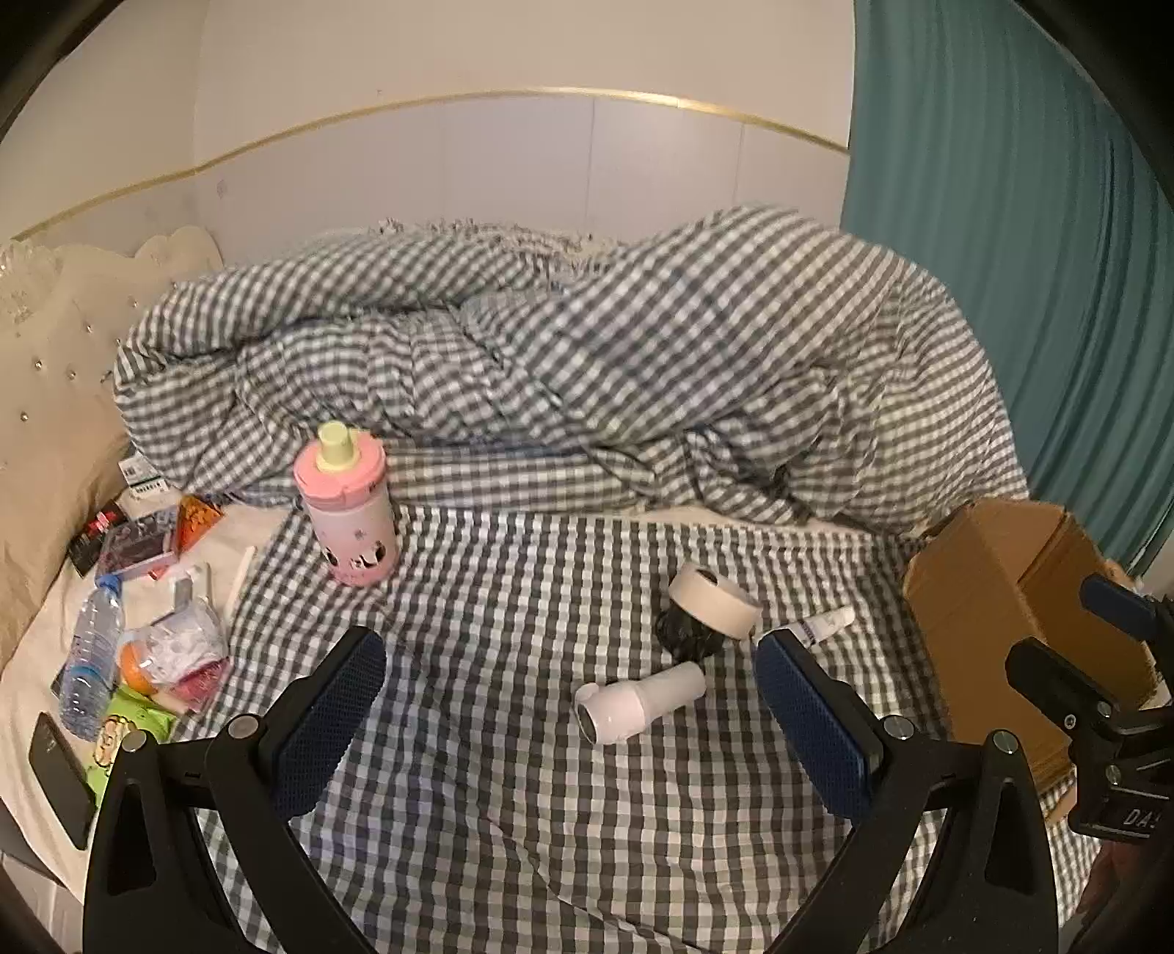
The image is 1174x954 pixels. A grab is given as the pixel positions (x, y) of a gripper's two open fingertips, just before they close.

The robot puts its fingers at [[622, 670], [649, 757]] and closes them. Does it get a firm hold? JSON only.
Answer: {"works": true}

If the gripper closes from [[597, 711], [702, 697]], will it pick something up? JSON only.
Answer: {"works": false, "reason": "finger_hits_object"}

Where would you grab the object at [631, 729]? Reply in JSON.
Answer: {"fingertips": [[630, 677], [656, 743]]}

